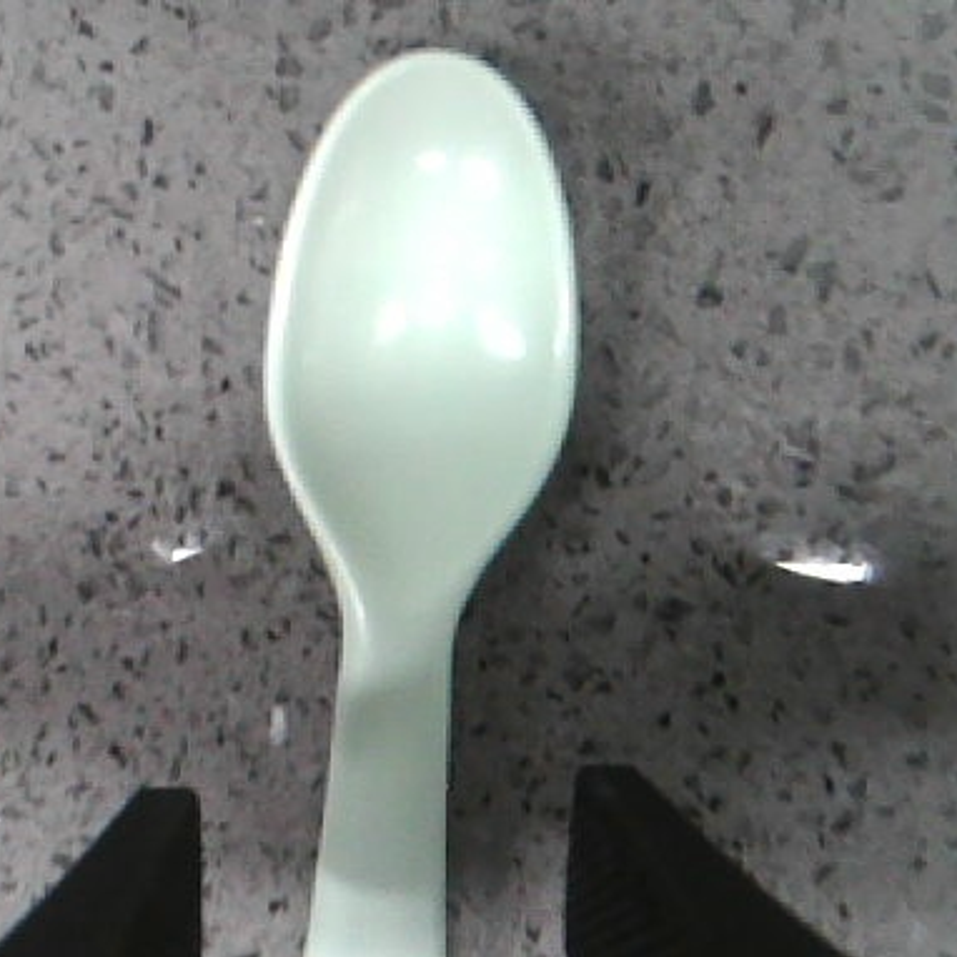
<question>To center the spoon seen at column 424, row 299 on the gripper's axis, what sideways and vertical motion is required?</question>
<answer>right by 0.006 metres / up by 0.048 metres</answer>
<question>How far ahead along the tool axis is the spoon seen at column 424, row 299 from the TCP?</question>
<answer>0.035 metres</answer>
